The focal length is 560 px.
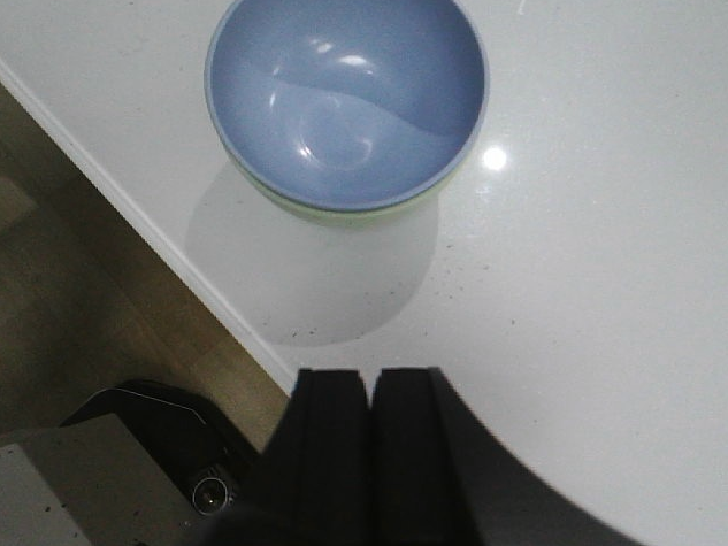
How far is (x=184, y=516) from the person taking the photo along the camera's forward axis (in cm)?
78.4

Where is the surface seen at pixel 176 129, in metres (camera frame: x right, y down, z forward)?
(-0.114, -0.088, 0.344)

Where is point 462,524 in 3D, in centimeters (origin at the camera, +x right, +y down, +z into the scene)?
(1.3, 3.3, 7.6)

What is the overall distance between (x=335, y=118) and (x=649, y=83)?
203 mm

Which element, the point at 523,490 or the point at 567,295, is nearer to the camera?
the point at 523,490

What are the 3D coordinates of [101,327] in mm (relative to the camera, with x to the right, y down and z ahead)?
(-488, 100, 1060)

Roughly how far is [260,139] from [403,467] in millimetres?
241

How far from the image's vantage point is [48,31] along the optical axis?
0.37 m

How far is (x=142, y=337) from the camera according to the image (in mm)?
1054

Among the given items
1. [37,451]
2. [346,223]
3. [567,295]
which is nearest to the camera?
[346,223]

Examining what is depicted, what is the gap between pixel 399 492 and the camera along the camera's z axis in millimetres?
83

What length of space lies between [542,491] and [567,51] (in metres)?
0.35

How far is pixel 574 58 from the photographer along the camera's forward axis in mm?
366

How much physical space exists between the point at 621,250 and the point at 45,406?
1.02 metres

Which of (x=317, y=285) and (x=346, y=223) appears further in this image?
(x=317, y=285)

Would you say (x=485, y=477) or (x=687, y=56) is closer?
(x=485, y=477)

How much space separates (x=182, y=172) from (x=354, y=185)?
106 mm

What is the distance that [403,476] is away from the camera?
0.09 m

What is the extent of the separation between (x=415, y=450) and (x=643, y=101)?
33.9 centimetres

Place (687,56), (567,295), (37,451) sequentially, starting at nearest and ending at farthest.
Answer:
(567,295) < (687,56) < (37,451)

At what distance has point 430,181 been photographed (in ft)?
0.84

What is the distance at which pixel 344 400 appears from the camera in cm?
10.1

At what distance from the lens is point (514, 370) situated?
297mm
